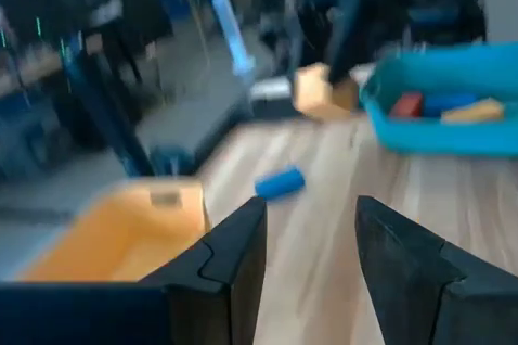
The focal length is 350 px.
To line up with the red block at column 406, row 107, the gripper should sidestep right.
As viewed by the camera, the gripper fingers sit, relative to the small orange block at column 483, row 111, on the left.
